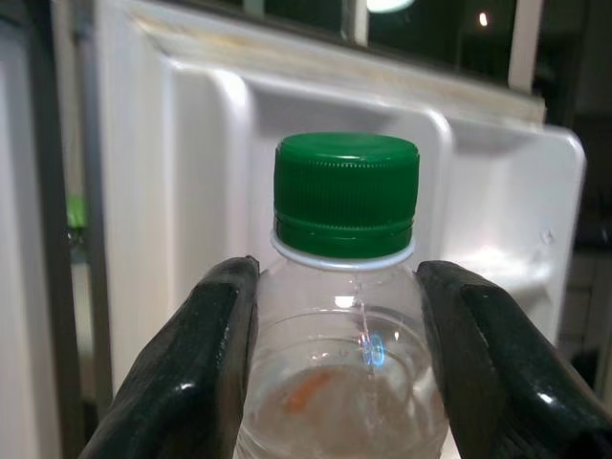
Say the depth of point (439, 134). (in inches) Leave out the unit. 10.0
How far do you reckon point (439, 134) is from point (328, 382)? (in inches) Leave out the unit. 8.2
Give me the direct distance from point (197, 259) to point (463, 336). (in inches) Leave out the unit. 6.2
